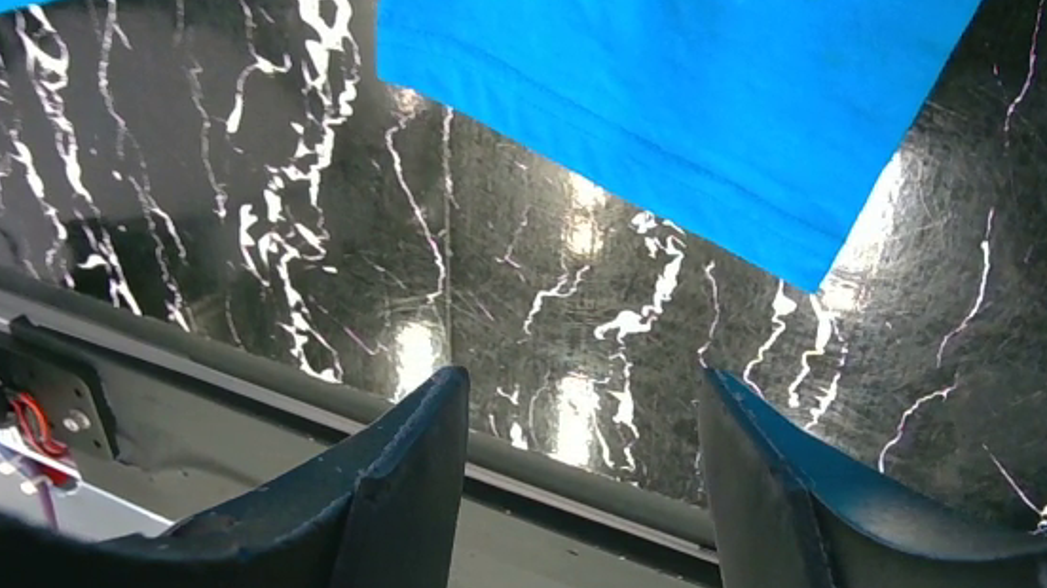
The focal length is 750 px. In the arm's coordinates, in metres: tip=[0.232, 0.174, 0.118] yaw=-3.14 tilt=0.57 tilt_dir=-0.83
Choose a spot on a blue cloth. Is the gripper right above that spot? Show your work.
Blue cloth: at (710, 14)
Where the gripper would land: (713, 212)
Error right in the picture ≈ -0.005 m
Error up in the picture ≈ 0.059 m
Picture right, in the arm's axes = (cos(yaw), sin(yaw)) = (cos(-3.14), sin(-3.14)) = (-1.000, -0.002)
Picture up, in the arm's axes = (-sin(yaw), cos(yaw)) = (0.002, -1.000)
Move = error right · picture right + error up · picture up = -0.005 · (-1.000, -0.002) + 0.059 · (0.002, -1.000) = (0.005, -0.059) m
Target = tip + move = (0.232, 0.174) + (0.005, -0.059) = (0.237, 0.115) m
Length of the move = √(0.005² + (-0.059)²) = 0.059 m
Lined up (within 0.02 m)? 0.059 ≥ 0.02, so no
